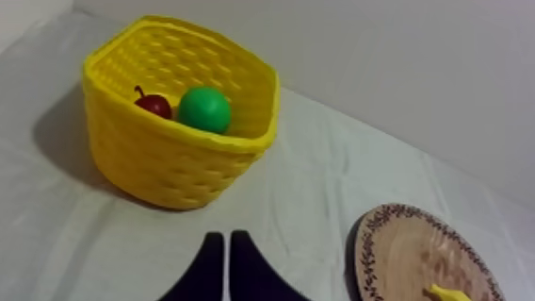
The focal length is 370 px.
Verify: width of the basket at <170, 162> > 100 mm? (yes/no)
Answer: yes
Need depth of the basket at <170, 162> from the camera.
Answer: Around 33.0 cm.
